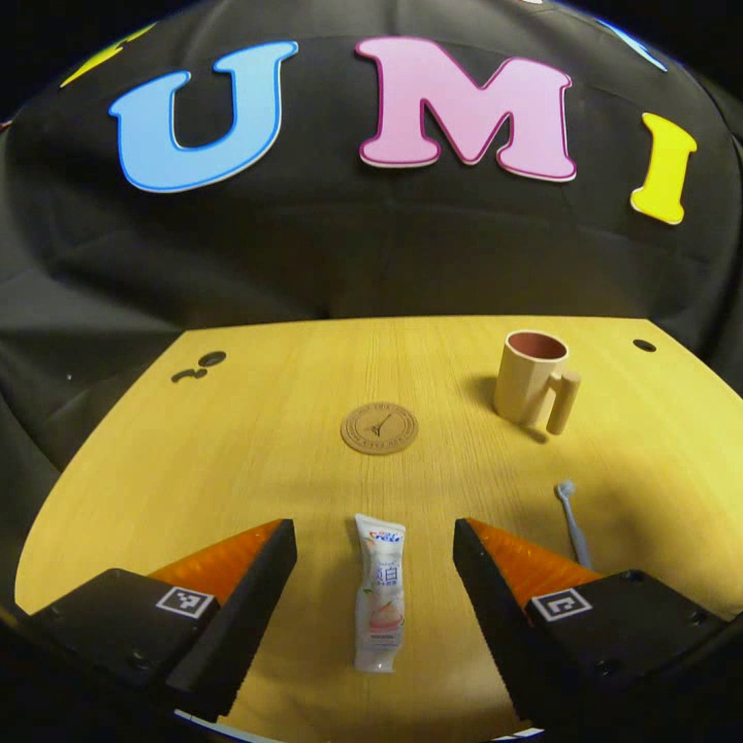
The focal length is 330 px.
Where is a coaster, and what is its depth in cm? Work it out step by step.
Location: (380, 427)
Endpoints: (341, 433), (417, 424)
Size in the image = sqrt((417 - 341)**2 + (433 - 424)**2) = 77 px
Actual size ~ 8.8 cm
Depth = focal length * actual size / size in the image = 330 * 8.8 / 77 = 37.7 cm
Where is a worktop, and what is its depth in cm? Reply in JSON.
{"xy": [216, 464], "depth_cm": 33.3}
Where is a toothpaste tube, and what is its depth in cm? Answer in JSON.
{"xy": [380, 593], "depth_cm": 19.9}
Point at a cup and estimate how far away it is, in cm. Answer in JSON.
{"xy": [531, 377], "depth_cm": 33.6}
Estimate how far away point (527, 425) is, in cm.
37.0
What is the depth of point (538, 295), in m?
0.57
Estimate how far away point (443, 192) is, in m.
0.43
